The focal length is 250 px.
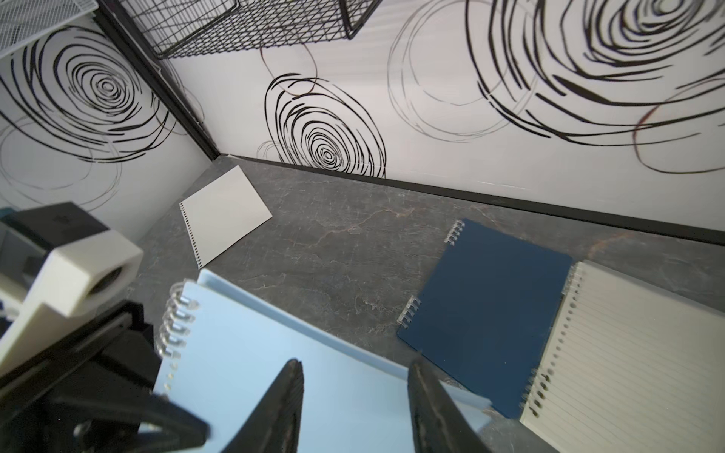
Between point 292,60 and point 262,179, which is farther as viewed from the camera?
point 262,179

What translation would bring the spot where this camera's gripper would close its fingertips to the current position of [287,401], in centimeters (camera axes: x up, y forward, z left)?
(0.2, -2.1, 2.0)

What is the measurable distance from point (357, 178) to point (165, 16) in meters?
0.495

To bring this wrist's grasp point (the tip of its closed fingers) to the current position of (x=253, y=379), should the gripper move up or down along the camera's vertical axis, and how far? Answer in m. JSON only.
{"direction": "down", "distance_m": 0.028}

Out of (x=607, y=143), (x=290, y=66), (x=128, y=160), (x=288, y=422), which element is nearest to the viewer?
(x=288, y=422)

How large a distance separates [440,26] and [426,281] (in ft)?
1.056

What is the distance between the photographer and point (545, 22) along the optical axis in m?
0.274

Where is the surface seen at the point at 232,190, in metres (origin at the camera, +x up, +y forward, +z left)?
(0.082, 0.640, 0.309)

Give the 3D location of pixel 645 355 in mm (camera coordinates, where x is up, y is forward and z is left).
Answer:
(-130, 272, -313)

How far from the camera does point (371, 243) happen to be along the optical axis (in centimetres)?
44.8

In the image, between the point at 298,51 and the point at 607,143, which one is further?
the point at 298,51

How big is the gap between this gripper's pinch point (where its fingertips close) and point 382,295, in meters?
0.302

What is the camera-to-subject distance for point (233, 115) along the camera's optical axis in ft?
2.162

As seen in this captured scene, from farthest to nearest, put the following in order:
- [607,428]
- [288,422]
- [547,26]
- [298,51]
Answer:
[298,51] → [547,26] → [607,428] → [288,422]

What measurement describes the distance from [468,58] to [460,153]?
14.2 cm

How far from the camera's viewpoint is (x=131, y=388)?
14.4cm

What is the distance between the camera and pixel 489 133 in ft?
1.281

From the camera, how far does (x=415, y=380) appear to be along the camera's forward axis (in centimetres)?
8.5

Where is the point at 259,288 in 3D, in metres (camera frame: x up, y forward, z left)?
(-0.106, 0.455, 0.170)

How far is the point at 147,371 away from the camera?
15.8 centimetres

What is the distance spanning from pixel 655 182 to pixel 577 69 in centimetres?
18.6

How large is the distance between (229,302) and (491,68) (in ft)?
1.269

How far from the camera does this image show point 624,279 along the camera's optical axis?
0.313 m

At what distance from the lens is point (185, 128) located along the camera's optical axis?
0.728 metres

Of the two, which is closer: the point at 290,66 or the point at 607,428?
the point at 607,428

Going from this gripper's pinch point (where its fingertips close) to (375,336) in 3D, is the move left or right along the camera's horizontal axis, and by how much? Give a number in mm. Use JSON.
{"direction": "right", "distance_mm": 28}

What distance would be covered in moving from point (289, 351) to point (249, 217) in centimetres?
48.0
